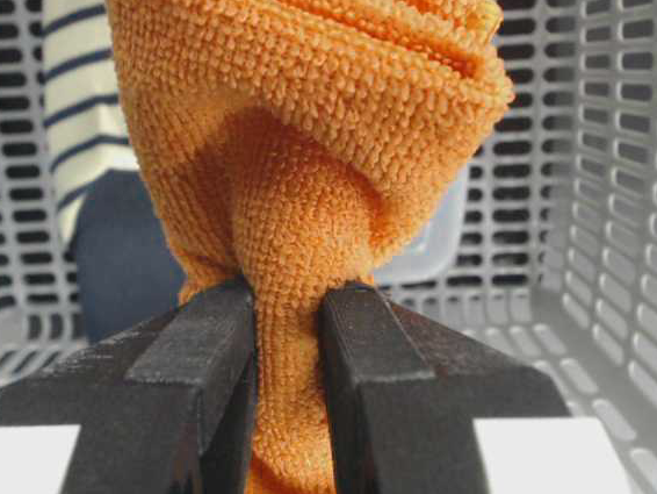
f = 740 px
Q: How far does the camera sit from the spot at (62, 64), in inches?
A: Close to 11.9 in.
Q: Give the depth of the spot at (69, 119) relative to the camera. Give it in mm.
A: It's 305 mm away.
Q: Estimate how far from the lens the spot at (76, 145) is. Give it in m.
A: Roughly 0.308 m from the viewpoint.
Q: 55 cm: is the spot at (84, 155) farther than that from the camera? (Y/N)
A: N
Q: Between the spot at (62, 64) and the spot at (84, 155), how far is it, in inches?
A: Roughly 1.5 in in a straight line.
